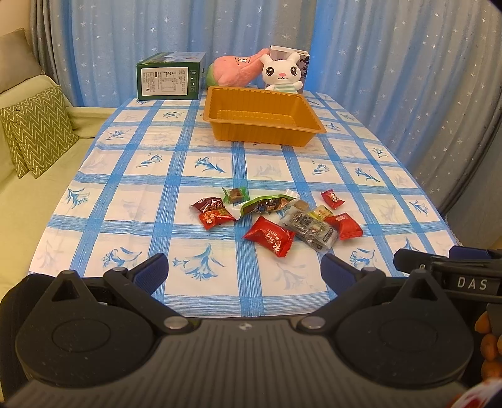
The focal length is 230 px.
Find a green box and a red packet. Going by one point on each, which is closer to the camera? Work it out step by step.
Green box: pixel (166, 75), depth ≈ 62.7 cm
Red packet: pixel (265, 233), depth ≈ 31.1 cm
Depths: 31.1 < 62.7
Closer to the camera: red packet
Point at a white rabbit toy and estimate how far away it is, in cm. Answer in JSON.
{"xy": [281, 75], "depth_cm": 64.9}
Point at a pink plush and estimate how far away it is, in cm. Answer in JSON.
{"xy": [229, 70], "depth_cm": 69.3}
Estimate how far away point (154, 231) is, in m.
0.323
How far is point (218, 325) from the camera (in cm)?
5.9
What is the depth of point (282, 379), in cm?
4.0
